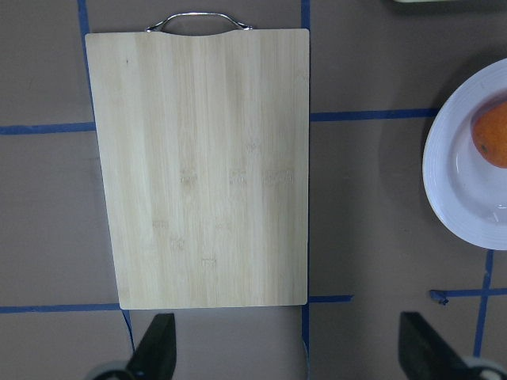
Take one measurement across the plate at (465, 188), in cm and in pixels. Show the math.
Actual size ≈ 17.9 cm
Edge pixels: (464, 82), (464, 239)
Size in the image = 239 − 82 = 157 px
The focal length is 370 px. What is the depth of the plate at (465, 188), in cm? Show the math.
Distance = focal length × actual size / size in the image = 370 × 17.9 / 157 = 42.2 cm
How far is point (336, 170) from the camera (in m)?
0.44
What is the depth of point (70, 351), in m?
0.51
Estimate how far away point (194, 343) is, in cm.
50.2
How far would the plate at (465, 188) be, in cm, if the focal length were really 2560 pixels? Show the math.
Distance = focal length × actual size / size in the image = 2560 × 17.9 / 157 = 291.9 cm
